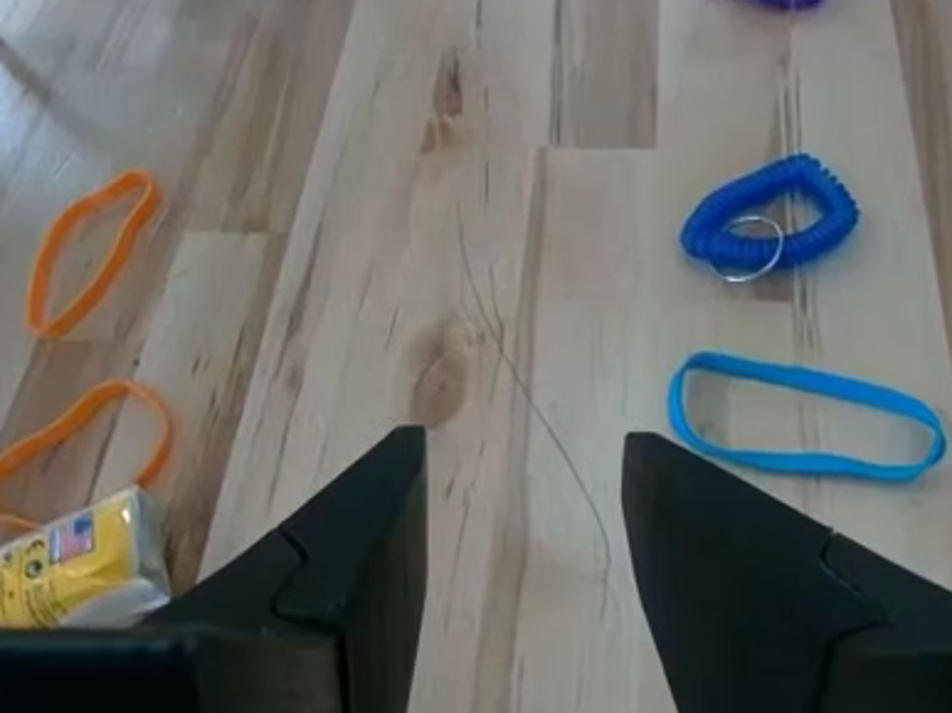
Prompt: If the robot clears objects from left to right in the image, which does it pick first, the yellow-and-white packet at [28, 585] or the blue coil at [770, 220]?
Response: the yellow-and-white packet

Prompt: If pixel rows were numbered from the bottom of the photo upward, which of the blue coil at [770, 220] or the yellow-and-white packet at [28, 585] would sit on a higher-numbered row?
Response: the blue coil

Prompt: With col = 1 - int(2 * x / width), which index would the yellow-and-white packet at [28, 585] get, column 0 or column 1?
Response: column 1

